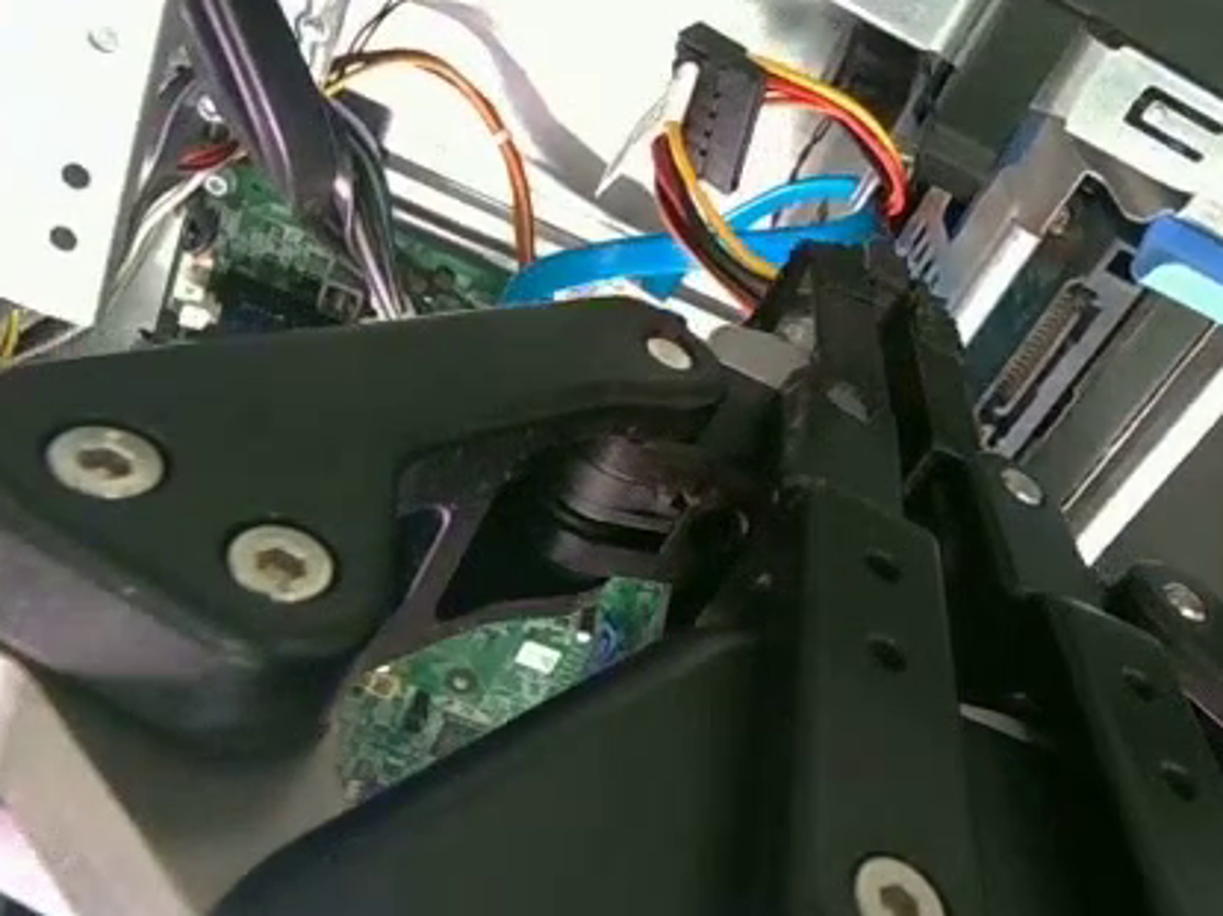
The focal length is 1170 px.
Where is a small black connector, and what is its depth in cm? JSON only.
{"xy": [726, 101], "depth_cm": 17.7}
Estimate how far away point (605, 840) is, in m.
0.066
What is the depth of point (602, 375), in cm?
10.3
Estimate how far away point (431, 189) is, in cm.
32.0
